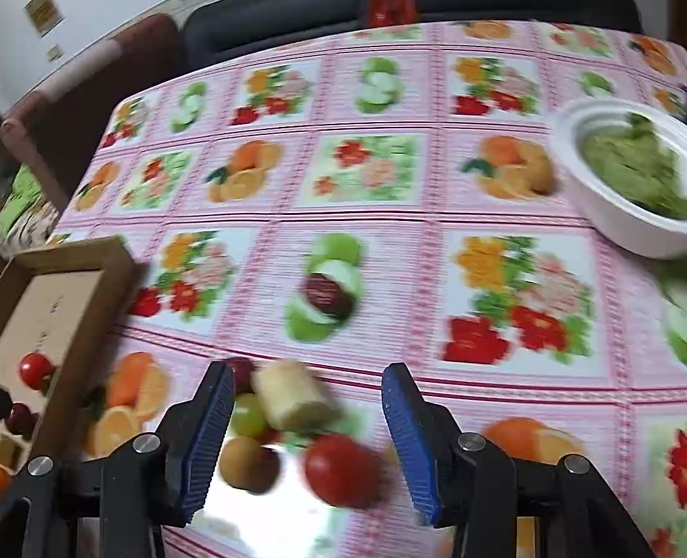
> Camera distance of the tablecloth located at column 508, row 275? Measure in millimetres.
218
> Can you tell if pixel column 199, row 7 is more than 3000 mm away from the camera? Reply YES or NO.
NO
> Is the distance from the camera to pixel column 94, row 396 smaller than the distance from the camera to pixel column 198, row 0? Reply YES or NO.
YES
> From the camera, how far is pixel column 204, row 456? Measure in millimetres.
81
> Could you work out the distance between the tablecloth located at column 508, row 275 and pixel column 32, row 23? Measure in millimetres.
2907
